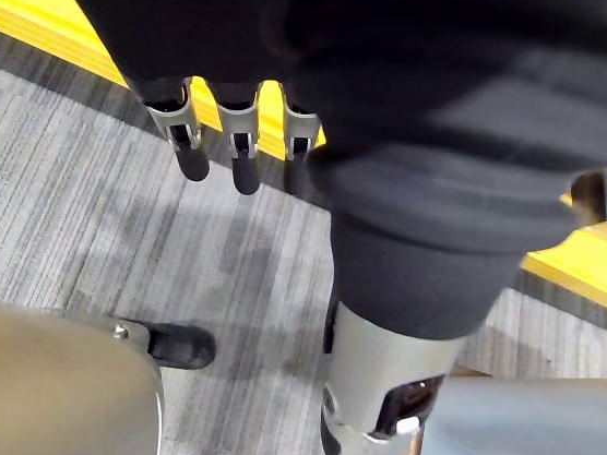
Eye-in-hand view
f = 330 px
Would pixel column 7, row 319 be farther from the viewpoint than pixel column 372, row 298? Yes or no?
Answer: Yes.
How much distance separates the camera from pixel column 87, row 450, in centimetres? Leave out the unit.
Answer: 14.2
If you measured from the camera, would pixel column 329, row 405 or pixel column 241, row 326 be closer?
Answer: pixel column 329, row 405
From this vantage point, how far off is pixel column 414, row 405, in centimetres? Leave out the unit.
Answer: 8.3
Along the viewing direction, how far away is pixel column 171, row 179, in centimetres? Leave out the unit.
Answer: 62.1
